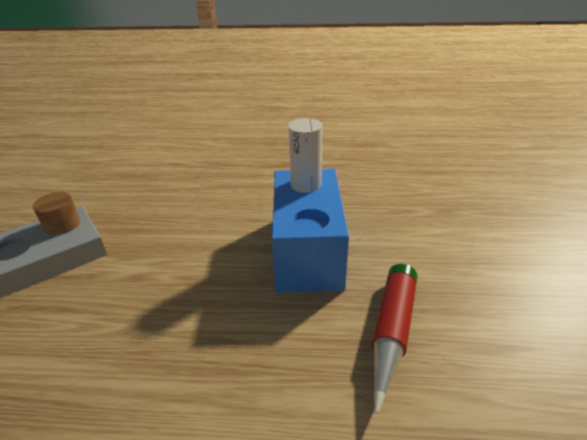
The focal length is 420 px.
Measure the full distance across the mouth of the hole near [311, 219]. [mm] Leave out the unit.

21

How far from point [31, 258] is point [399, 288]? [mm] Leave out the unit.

221

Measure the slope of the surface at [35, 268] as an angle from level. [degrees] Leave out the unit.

90

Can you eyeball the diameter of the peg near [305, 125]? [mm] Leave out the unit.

20

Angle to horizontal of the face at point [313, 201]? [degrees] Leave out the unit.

0

